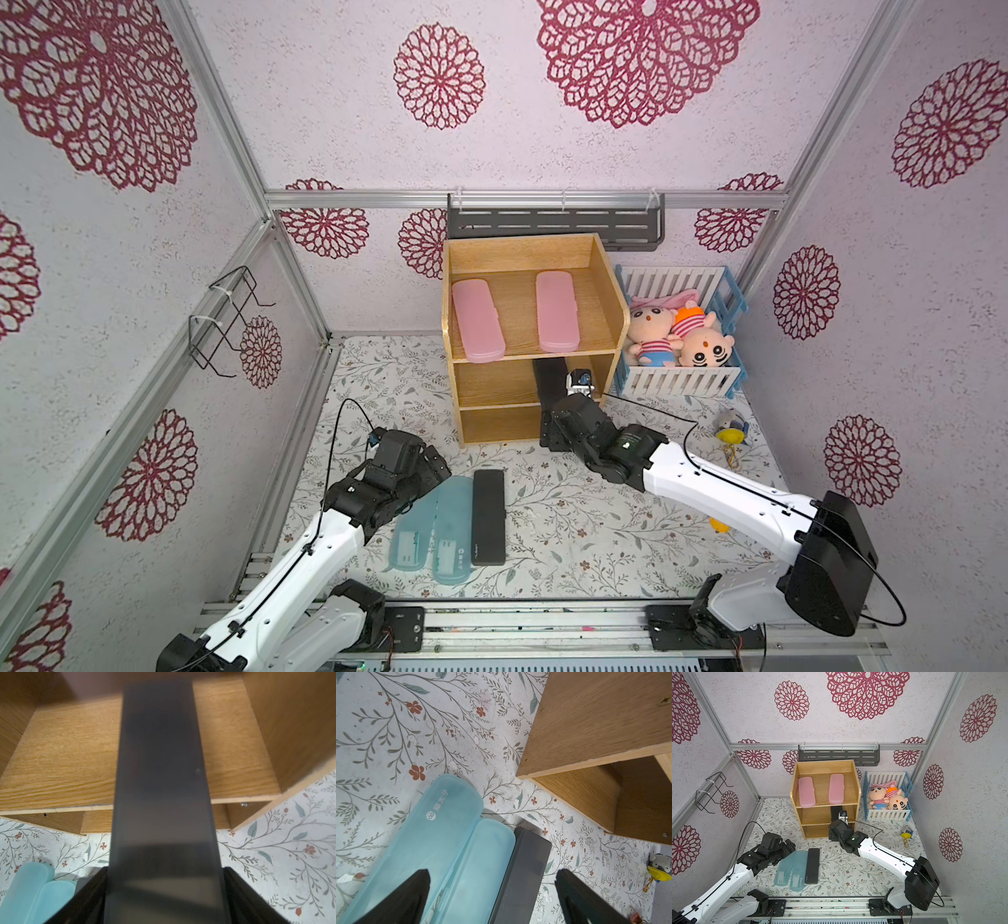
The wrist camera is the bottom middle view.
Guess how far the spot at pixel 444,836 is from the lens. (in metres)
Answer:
0.180
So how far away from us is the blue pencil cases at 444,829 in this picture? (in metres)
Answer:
0.180
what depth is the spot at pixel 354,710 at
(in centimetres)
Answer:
14.1
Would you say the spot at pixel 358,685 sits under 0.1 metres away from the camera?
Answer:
no
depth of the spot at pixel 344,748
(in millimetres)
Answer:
137
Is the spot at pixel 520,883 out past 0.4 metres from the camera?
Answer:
no
